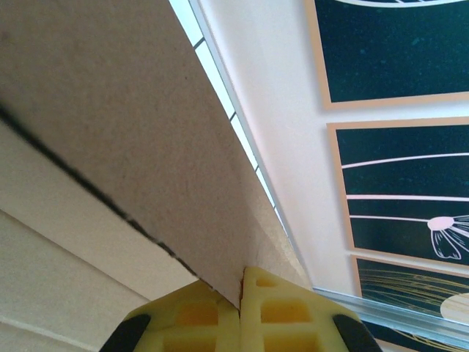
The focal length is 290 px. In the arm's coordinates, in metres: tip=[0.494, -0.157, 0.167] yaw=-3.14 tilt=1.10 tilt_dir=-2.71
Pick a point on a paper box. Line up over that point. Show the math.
Paper box: pixel (110, 110)
Where the gripper would land: (6, 224)
Gap right in the image ≈ -0.046 m (measured parallel to the ground, though from here the point appears right of the landing spot)
Gap up in the image ≈ 0.049 m
Image right, in the arm's axes = (cos(yaw), sin(yaw)) = (cos(-3.14), sin(-3.14)) = (-1.000, -0.002)
Image up, in the arm's axes = (-sin(yaw), cos(yaw)) = (0.002, -1.000)
Move = gap right * image right + gap up * image up = -0.046 * (-1.000, -0.002) + 0.049 * (0.002, -1.000) = (0.046, -0.049) m
Goal = tip + move = (0.494, -0.157) + (0.046, -0.049) = (0.540, -0.206) m
Length of the move = sqrt(0.046^2 + (-0.049)^2) = 0.067 m
Lined up already (within 0.02 m)? 0.067 >= 0.02, so no
